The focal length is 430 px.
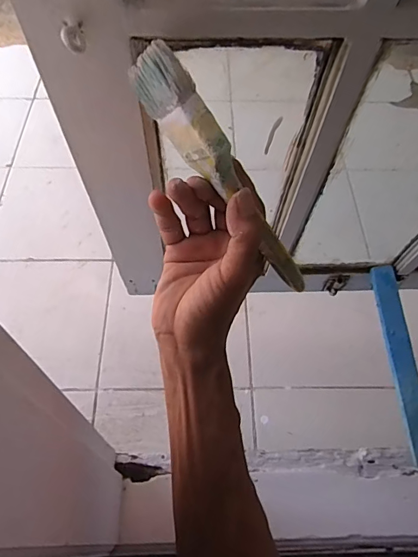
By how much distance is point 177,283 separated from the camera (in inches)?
13.08

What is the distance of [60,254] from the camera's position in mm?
1073

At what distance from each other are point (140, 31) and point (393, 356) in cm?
50.0

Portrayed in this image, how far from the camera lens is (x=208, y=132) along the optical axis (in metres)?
0.260

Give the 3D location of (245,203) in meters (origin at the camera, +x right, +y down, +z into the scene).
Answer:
(0.025, -0.051, 0.290)

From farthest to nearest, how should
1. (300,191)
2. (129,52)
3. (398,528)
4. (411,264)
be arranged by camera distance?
(411,264), (398,528), (300,191), (129,52)

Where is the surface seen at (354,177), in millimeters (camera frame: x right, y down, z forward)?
(431, -299, 1262)

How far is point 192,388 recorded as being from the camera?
12.27 inches

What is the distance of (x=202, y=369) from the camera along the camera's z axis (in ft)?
1.016

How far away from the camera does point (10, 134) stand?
4.191ft

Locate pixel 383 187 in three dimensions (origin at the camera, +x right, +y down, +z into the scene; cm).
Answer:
(50.2, -26.1, 122.6)

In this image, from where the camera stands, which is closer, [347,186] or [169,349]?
[169,349]

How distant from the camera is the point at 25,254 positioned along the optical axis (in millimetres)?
1068

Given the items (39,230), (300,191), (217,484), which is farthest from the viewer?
(39,230)

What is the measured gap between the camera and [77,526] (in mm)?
337

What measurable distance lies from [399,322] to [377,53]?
0.396 meters

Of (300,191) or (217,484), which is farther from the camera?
(300,191)

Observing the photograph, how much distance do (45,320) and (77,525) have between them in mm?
682

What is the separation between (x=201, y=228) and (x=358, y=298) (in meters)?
0.642

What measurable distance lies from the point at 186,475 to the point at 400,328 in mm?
392

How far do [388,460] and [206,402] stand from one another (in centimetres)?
37.6

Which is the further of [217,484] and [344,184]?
[344,184]

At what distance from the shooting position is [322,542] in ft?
1.646
